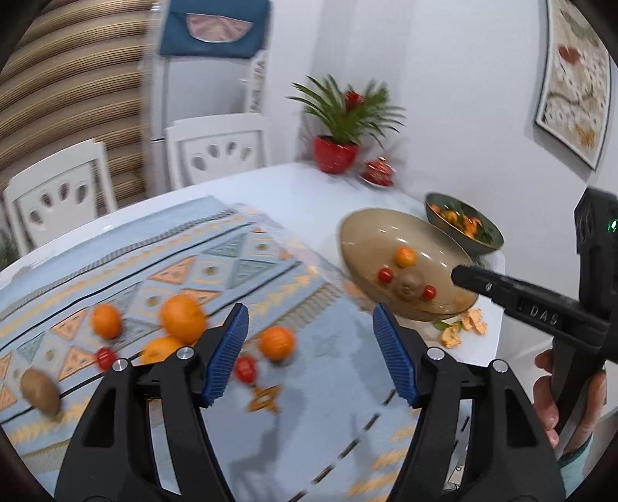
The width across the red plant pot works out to 5.4in.
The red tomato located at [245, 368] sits 8.6in from the camera.
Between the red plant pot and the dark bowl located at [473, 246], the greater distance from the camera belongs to the red plant pot.
